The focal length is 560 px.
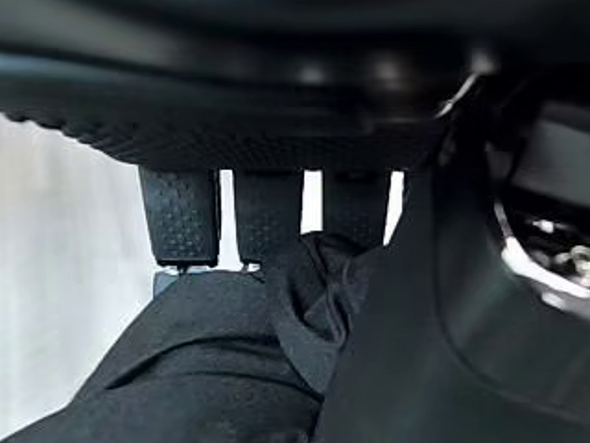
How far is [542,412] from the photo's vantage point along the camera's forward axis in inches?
2.20

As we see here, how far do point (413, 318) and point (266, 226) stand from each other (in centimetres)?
7.7

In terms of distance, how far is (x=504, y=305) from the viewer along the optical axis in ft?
0.172

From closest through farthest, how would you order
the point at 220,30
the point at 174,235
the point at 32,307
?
the point at 220,30 < the point at 174,235 < the point at 32,307

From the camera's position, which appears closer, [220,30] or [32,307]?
[220,30]

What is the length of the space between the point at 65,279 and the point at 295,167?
829 millimetres

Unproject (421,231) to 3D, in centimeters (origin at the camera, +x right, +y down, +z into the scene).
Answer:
(1.4, 0.1, 6.3)

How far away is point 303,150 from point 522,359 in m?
0.043

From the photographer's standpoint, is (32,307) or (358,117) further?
(32,307)

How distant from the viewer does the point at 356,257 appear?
0.400ft

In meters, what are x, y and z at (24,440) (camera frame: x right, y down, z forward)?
(-0.050, 0.041, 0.103)

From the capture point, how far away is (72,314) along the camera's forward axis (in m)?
0.801

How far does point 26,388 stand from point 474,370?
0.747 metres

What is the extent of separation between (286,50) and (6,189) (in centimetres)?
97.4

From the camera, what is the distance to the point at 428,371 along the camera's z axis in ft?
0.195

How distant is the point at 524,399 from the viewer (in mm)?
56

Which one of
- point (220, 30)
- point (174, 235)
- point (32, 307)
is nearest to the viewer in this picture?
point (220, 30)

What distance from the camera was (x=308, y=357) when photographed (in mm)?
104

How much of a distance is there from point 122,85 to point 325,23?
0.80 inches

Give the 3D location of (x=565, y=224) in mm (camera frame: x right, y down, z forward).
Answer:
(28, 0, 58)

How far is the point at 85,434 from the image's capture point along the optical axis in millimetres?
100

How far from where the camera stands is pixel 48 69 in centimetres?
5.4
